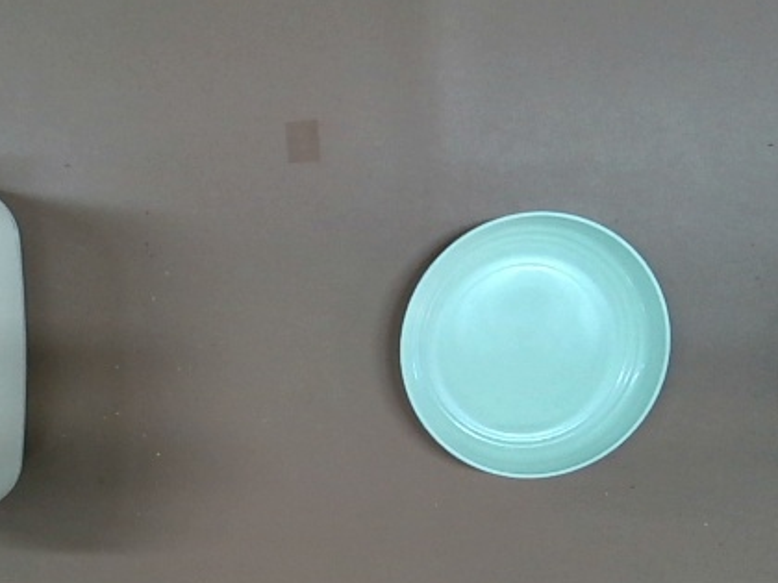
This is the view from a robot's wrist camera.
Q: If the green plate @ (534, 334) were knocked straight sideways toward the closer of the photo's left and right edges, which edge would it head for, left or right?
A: right
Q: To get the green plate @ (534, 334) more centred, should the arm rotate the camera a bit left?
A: no
